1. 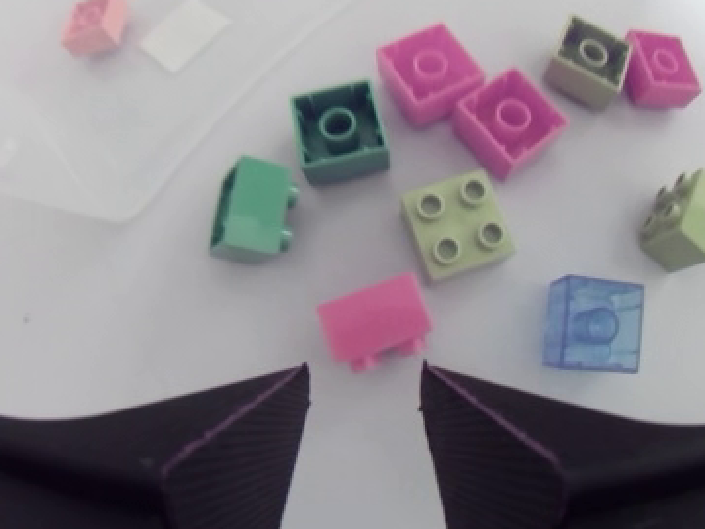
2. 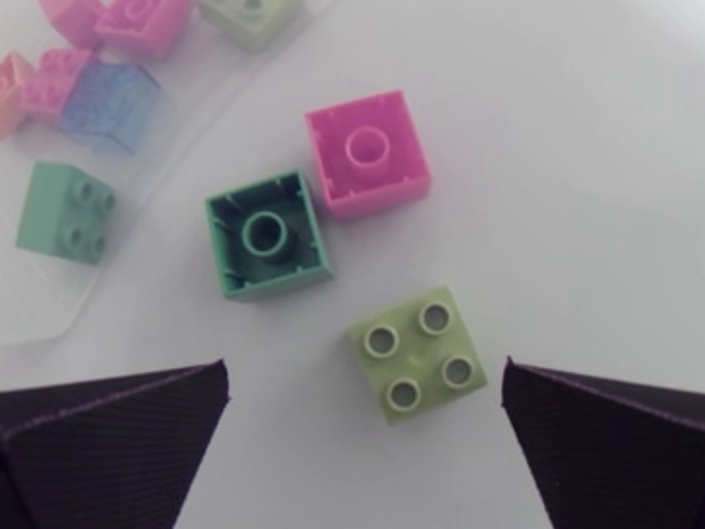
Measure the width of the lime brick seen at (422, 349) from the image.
3.1 centimetres

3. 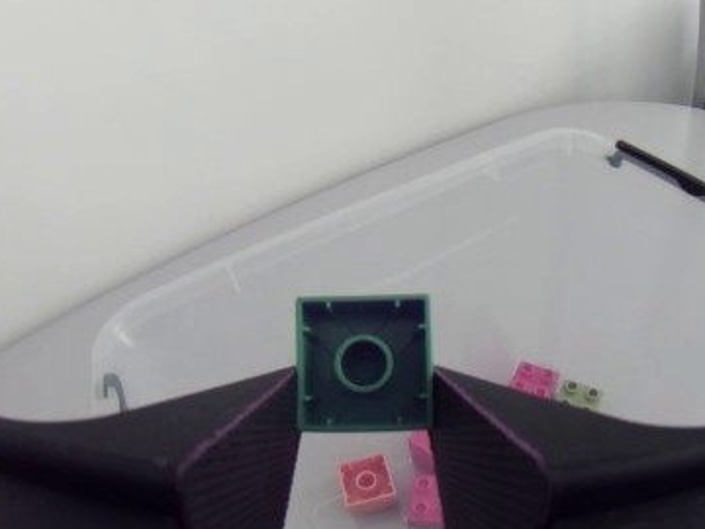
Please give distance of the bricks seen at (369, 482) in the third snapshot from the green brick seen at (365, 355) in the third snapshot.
19.0 centimetres

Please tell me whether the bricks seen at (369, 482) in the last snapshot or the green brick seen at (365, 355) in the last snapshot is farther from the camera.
The bricks

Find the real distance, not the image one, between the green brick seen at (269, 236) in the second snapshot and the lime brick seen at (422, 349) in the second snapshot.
5.7 centimetres

